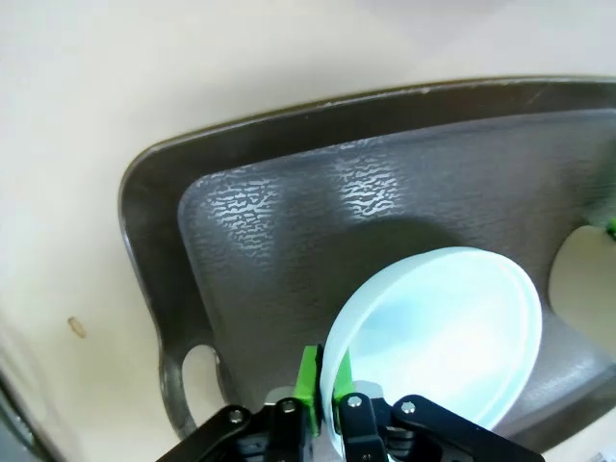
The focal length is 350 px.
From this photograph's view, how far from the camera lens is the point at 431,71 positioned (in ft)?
0.510

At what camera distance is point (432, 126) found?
0.519ft

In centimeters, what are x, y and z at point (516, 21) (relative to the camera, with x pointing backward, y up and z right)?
(-15.6, 13.3, 13.2)

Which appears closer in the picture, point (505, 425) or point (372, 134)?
point (372, 134)

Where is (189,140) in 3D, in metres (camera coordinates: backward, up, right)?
(-0.145, 0.044, -0.050)

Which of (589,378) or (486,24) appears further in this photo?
(589,378)

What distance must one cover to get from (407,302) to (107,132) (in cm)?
16.5

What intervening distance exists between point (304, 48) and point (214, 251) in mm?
105

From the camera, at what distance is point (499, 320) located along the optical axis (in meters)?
0.160

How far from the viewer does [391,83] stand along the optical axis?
0.154 m

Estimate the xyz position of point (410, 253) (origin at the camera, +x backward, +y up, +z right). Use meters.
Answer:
(-0.175, -0.008, 0.056)

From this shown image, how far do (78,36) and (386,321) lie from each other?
0.209 m

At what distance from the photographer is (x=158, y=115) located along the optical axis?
0.468 ft

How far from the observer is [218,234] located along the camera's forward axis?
6.31 inches

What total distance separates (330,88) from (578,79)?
17.9cm

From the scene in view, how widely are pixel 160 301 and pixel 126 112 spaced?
9.4 cm

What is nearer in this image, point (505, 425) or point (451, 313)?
point (451, 313)

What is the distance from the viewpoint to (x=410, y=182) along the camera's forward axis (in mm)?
165

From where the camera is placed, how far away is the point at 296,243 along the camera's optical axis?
0.167m

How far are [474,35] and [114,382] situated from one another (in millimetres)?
288

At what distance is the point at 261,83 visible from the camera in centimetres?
14.6
